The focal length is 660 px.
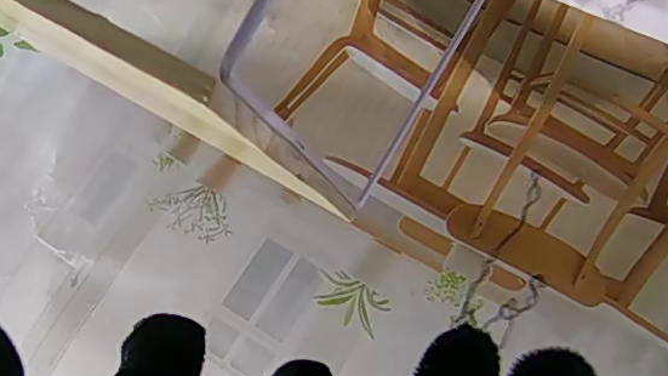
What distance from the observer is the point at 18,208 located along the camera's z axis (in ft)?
2.470

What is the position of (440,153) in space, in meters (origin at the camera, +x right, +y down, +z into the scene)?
(0.116, -0.037, 0.795)

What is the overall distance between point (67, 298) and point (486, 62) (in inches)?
21.40

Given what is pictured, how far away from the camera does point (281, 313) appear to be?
2.315ft

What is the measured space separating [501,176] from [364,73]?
0.642 ft

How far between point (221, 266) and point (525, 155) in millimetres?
358

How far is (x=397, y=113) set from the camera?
2.649 ft

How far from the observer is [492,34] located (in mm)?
808

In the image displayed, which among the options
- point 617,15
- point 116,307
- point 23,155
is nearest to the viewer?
point 617,15

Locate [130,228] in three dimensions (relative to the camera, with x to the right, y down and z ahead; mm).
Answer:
(-236, 47, 740)

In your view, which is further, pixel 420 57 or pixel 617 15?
pixel 420 57

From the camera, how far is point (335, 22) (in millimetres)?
820

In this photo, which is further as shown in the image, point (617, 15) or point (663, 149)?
point (663, 149)

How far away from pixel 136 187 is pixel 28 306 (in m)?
0.187

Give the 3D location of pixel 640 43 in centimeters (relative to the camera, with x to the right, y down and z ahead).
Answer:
(31.7, -15.0, 78.6)

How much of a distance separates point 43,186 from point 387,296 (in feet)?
1.399

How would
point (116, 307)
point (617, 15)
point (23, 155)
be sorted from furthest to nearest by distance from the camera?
point (23, 155), point (116, 307), point (617, 15)

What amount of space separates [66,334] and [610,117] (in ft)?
2.111

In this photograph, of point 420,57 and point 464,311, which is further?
point 420,57

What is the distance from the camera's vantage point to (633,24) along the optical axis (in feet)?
1.413

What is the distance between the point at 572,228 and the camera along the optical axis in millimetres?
777

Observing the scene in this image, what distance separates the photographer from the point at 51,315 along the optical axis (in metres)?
0.702

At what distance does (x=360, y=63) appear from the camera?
0.815 metres
